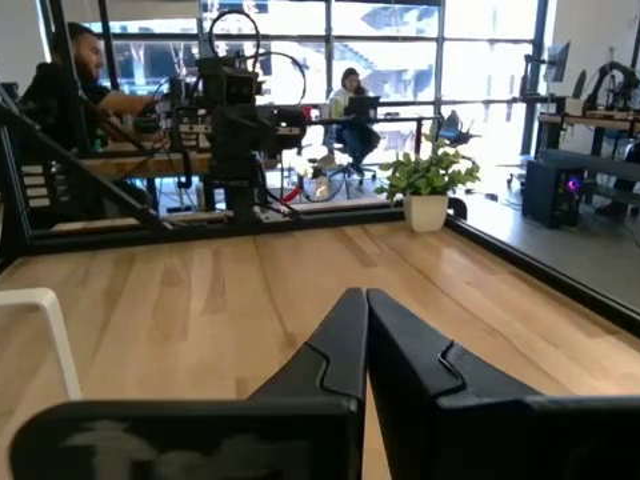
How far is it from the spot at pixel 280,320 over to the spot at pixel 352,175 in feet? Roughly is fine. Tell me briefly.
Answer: Around 13 feet.
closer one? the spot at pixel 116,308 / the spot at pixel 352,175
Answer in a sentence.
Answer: Pretty sure it's the spot at pixel 116,308.
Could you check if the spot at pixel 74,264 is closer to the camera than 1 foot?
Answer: No
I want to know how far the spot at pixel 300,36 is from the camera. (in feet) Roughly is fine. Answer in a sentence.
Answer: The camera is 15 feet from the spot at pixel 300,36.
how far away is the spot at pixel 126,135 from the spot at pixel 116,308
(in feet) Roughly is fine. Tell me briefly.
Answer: Roughly 4 feet in a straight line.
